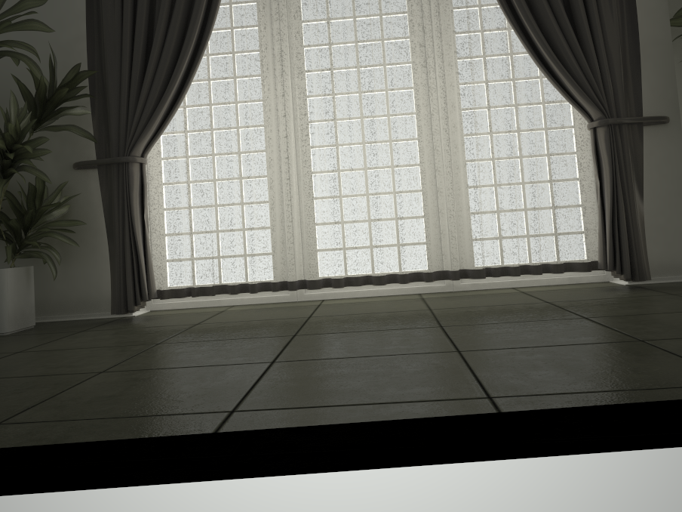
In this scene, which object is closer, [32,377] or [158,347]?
[32,377]

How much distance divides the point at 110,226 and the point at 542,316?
2.53 metres

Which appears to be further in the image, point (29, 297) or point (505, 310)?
point (29, 297)

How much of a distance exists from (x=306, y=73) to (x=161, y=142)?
106 cm

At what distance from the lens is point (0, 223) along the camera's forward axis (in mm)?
4193

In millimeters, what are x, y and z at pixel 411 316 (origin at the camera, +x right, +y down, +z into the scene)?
(333, 284, 3200)

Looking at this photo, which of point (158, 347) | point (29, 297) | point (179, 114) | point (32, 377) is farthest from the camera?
point (179, 114)

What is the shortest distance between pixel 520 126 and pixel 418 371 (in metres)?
2.44

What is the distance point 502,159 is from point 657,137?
0.94 meters

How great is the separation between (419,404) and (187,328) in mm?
1971

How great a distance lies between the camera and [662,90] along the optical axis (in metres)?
3.94

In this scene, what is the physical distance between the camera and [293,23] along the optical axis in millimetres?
3970

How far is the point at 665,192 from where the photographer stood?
396cm

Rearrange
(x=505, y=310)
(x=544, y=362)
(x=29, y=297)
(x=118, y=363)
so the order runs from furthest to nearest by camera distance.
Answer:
(x=29, y=297), (x=505, y=310), (x=118, y=363), (x=544, y=362)

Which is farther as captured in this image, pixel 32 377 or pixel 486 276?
pixel 486 276

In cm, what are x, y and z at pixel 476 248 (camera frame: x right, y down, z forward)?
(79, -5, 392)

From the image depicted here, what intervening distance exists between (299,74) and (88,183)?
1.50 meters

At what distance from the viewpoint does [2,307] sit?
3.60 meters

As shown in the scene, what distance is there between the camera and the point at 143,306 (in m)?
4.02

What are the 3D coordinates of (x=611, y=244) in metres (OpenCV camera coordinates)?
(1.47, -0.07, 3.64)

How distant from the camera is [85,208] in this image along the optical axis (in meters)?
4.16

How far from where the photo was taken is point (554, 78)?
3.73 meters

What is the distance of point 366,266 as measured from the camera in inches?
160
